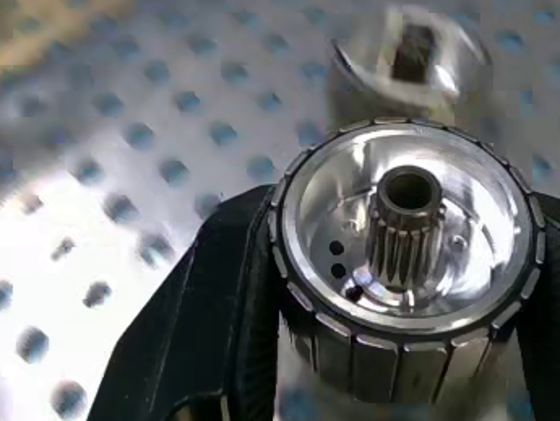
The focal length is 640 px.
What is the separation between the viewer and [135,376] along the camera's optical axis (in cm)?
6.5

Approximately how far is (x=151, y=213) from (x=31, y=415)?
47mm

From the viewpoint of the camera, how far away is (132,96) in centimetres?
17.1

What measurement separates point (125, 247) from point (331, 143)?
0.072 meters

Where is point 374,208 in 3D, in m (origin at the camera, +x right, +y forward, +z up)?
(0.012, 0.080, 0.000)

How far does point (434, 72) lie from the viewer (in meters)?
0.134

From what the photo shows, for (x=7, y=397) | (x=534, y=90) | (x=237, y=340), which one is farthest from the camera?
(x=534, y=90)

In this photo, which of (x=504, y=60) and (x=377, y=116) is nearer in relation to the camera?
(x=377, y=116)

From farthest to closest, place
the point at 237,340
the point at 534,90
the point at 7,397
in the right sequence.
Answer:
the point at 534,90, the point at 7,397, the point at 237,340

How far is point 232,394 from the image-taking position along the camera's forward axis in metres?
0.061

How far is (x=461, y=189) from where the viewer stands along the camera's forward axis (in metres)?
0.083

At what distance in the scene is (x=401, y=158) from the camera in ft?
0.285

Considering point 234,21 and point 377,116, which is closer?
point 377,116

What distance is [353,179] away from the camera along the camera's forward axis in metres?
0.087

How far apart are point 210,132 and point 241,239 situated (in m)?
0.086

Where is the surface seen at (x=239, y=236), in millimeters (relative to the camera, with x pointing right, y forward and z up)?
(-5, 81, -3)

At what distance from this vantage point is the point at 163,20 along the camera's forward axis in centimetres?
18.6

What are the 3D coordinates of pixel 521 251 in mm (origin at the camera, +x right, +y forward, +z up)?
(30, 79, -5)

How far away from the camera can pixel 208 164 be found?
0.157m

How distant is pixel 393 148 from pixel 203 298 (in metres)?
0.035

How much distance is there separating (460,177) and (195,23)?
0.401 feet

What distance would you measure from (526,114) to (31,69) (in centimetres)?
13.5
